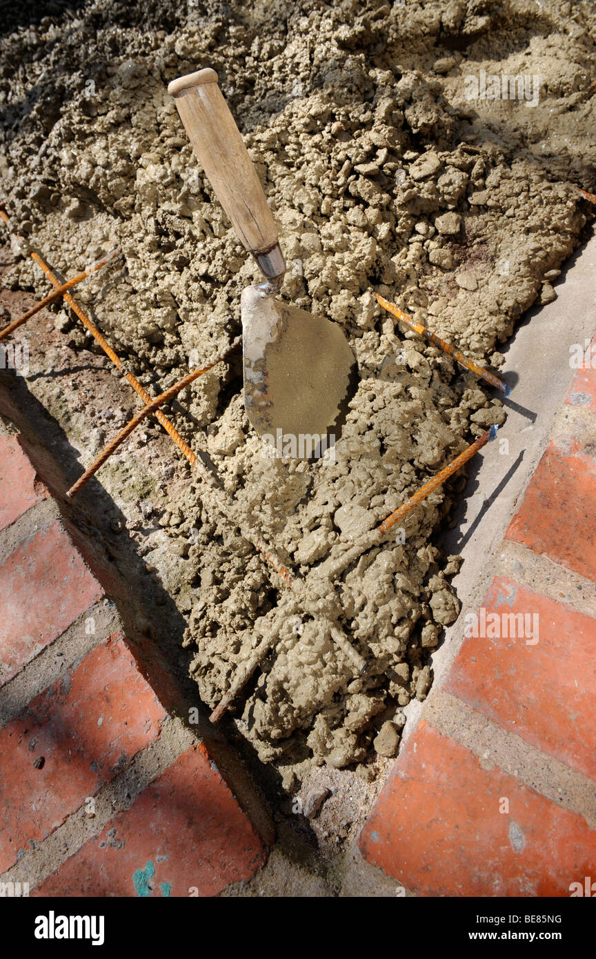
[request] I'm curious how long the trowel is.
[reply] roughly 263mm
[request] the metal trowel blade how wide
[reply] roughly 75mm
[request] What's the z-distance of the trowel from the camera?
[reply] roughly 481mm
